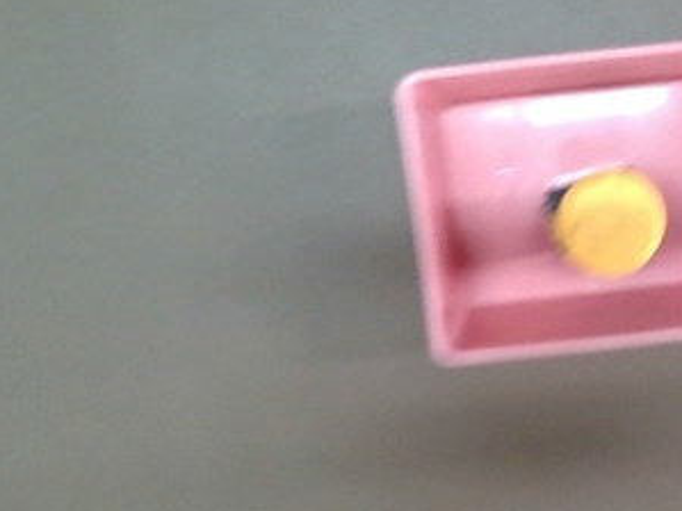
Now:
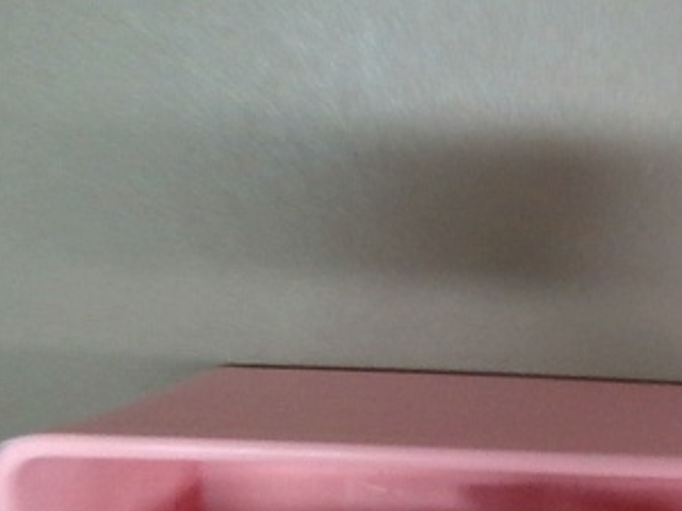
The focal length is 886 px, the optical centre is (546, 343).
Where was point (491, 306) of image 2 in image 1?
[581, 44]
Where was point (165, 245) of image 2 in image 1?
[412, 37]
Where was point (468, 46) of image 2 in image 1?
out of view
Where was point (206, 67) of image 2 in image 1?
out of view
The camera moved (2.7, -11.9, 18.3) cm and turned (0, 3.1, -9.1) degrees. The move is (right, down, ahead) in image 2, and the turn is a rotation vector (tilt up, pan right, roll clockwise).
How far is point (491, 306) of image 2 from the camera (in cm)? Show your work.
Same point in image 1: (581, 44)
Lens distortion: small
Corrected for the turn = (581, 44) rotated by (0, -3.1, 9.1) degrees = (580, 50)
Parallax in y = 50 − 306 = -256 px
Pixels from centre = 50 − 343 = -293 px
Depth = (focal length × move down − pixels from centre × move ahead) / parallax = (886 × (-11.9) − (-293) × 18.3) / (-256) = (-10543.4 − (-5361.9)) / (-256) = -5181.5 / (-256) = 20.2 cm
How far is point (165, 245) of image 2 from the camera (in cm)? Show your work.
Same point in image 1: (412, 37)
Lens distortion: small
Corrected for the turn = (412, 37) rotated by (0, -3.1, 9.1) degrees = (413, 13)
Parallax in x = 413 − 165 = 248 px
Pixels from centre = 413 − 546 = -133 px
Depth = (focal length × move right − pixels from centre × move ahead) / parallax = (886 × 2.7 − (-133) × 18.3) / 248 = (2392.2 − (-2433.9)) / 248 = 4826.1 / 248 = 19.5 cm
